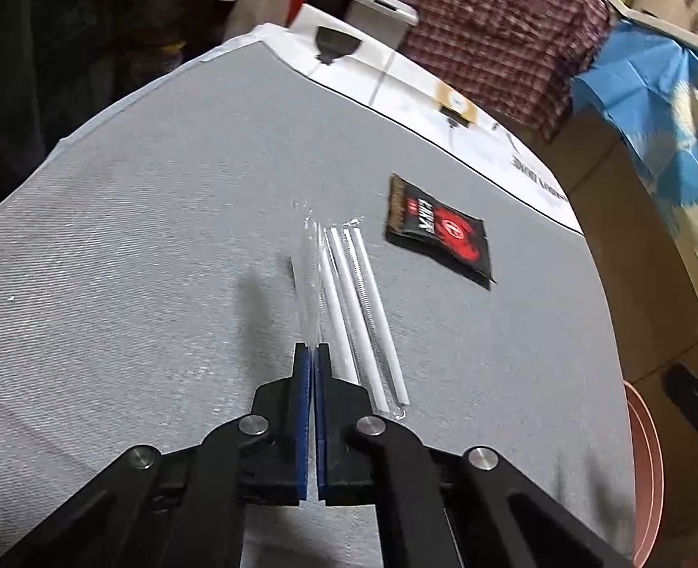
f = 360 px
the spot at pixel [473, 288] compared to the spot at pixel [429, 144], nearer	The spot at pixel [473, 288]
camera-to-spot at pixel [452, 32] distance	91.6 cm
the spot at pixel [372, 213] to the spot at pixel [473, 288] dist	8.5 cm
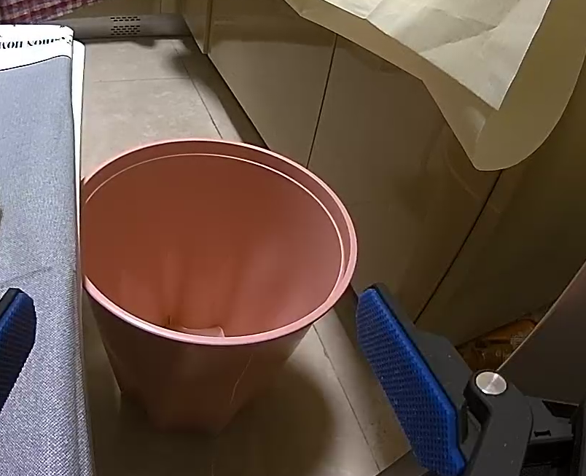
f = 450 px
the spot at pixel [214, 151] compared to the spot at pixel [530, 181], nearer	The spot at pixel [530, 181]
camera-to-spot at pixel [1, 193] distance	27.7 cm
the spot at pixel [184, 96] to the spot at pixel [275, 242] dist	75.3 cm
